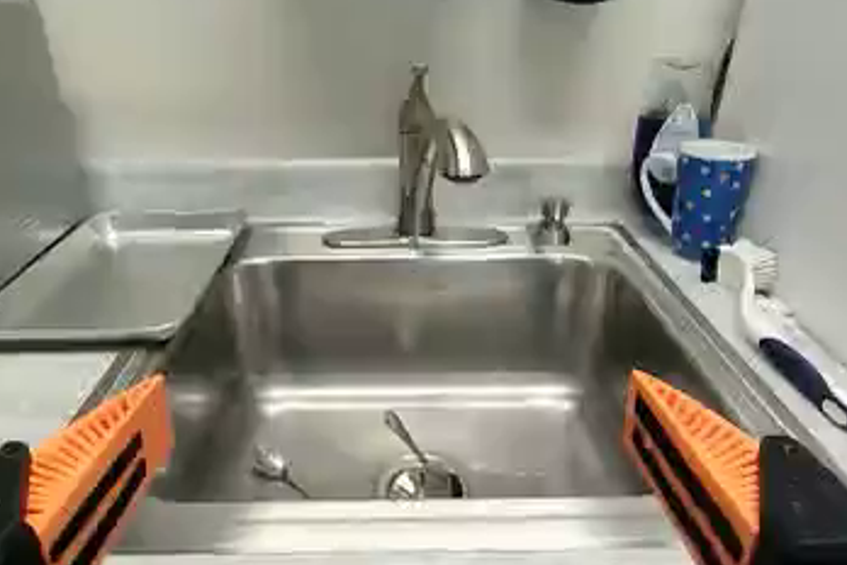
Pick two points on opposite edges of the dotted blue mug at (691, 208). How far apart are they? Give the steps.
Real size ≈ 14.6 cm
Endpoints: (678, 252), (713, 140)
Size in the image = √((713 - 678)² + (252 - 140)²) = 117 px
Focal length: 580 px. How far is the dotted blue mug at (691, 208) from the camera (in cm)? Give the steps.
Depth = focal length × real size / size in the image = 580 × 14.6 / 117 = 72.4 cm
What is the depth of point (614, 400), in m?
0.728
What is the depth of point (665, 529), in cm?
40.1
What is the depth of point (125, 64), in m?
0.807
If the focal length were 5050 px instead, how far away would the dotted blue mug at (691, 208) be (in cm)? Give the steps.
Depth = focal length × real size / size in the image = 5050 × 14.6 / 117 = 630.2 cm
